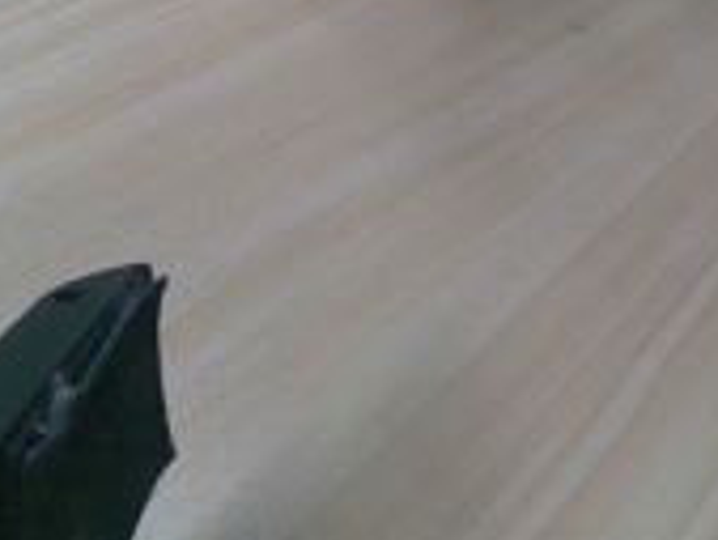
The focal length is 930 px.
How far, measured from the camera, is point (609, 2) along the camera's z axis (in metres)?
0.25

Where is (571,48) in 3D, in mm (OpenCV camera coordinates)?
(54, -56, 231)

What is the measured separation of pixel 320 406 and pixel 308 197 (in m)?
0.04

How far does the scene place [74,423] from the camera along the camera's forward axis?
0.07 metres

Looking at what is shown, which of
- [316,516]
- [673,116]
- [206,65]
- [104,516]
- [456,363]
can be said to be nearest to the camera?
[104,516]

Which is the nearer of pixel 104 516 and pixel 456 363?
pixel 104 516

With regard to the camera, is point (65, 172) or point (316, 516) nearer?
point (316, 516)

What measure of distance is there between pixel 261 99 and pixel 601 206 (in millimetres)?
75

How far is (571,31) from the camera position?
0.774 ft

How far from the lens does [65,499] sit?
0.07 metres

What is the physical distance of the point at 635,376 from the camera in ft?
0.56

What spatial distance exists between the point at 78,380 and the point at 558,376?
0.349ft

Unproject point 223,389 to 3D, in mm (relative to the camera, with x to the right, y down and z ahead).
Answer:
(-21, 19, 147)

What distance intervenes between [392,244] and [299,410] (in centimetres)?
4.2

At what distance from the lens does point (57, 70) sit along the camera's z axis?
0.18m

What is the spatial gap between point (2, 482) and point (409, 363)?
10.0 cm

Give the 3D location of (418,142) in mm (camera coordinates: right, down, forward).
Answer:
(13, -27, 195)

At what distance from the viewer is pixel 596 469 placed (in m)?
0.15

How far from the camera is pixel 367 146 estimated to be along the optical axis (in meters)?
0.19

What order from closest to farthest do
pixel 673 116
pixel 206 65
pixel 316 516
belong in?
pixel 316 516, pixel 206 65, pixel 673 116

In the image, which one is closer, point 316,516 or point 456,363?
point 316,516

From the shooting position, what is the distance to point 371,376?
0.508 feet

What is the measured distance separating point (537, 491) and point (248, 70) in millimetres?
105
